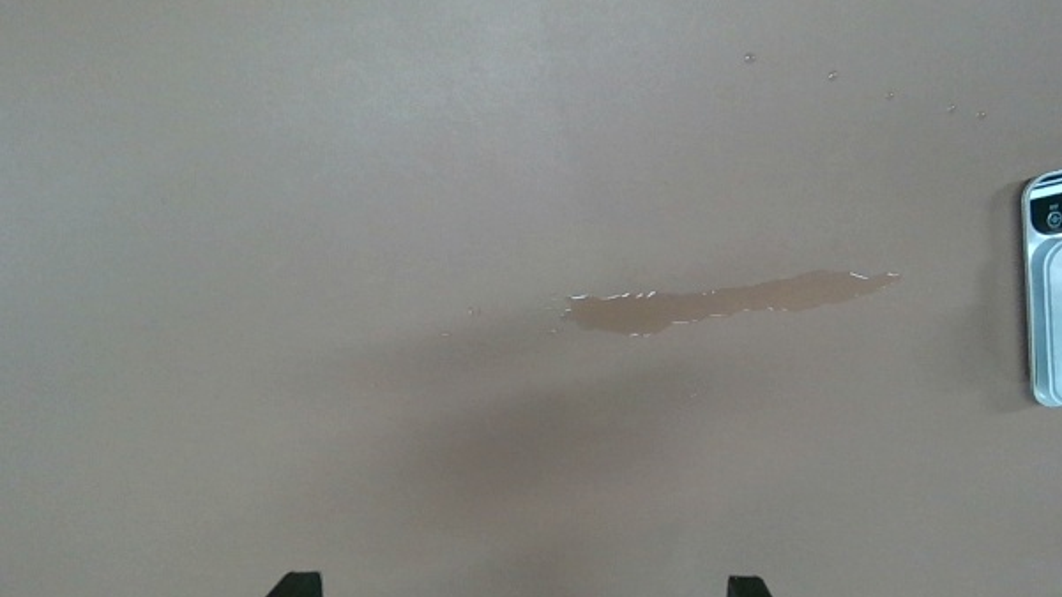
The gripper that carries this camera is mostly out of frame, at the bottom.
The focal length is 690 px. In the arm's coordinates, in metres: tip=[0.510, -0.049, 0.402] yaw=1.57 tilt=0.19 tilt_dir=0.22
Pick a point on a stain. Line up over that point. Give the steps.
Stain: pixel (638, 315)
Where the gripper would land: (536, 274)
Gap right in the image ~ 0.084 m
Gap up in the image ~ -0.037 m
Image right, in the arm's axes = (cos(yaw), sin(yaw)) = (cos(1.57), sin(1.57)) = (0.001, 1.000)
Image up, in the arm's axes = (-sin(yaw), cos(yaw)) = (-1.000, 0.001)
Move = gap right * image right + gap up * image up = 0.084 * (0.001, 1.000) + (-0.037) * (-1.000, 0.001) = (0.037, 0.084) m
Goal = tip + move = (0.510, -0.049) + (0.037, 0.084) = (0.547, 0.035) m
Length of the move = sqrt(0.037**2 + 0.084**2) = 0.092 m
Lined up to begin with (within 0.02 m)? 0.092 >= 0.02, so no
